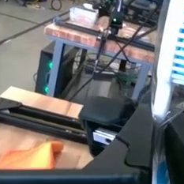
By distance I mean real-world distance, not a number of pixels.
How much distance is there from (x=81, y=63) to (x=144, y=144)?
269.1 cm

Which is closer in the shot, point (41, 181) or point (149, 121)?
point (41, 181)

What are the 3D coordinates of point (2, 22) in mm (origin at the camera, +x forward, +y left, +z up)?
(4428, 1449, 1153)

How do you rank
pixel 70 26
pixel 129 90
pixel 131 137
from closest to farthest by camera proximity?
pixel 131 137
pixel 70 26
pixel 129 90

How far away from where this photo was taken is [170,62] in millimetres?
84

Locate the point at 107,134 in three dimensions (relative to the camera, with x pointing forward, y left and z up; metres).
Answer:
(0.211, -0.013, -0.034)

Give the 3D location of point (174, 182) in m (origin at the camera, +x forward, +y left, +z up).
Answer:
(0.079, -0.026, -0.029)

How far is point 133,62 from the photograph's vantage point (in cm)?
162.5

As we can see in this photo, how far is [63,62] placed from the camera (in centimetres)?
190.0

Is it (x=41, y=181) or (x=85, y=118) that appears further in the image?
(x=85, y=118)

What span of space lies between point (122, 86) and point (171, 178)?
8.501ft

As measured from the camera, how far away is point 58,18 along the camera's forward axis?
1.846 metres

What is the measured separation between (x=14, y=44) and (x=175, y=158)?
12.336ft

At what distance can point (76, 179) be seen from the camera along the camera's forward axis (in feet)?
0.118

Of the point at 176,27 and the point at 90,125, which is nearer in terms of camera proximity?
the point at 176,27

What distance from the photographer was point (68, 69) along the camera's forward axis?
2.238 metres

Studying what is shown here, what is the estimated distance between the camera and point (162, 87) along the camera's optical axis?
8.7cm

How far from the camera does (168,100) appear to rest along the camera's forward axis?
8.7 centimetres

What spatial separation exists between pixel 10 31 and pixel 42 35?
0.471 metres

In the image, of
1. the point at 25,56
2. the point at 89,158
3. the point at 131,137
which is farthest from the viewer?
the point at 25,56

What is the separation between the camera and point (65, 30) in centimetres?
164.9

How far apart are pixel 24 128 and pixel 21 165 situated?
0.183 metres
